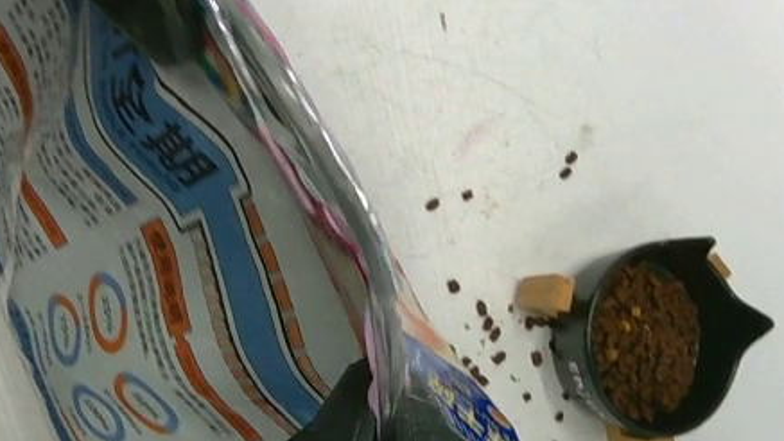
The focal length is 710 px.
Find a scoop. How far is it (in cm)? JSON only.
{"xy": [734, 325], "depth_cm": 47.1}
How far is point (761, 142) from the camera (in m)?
0.565
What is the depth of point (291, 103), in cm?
12.4
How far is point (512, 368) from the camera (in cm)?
46.9
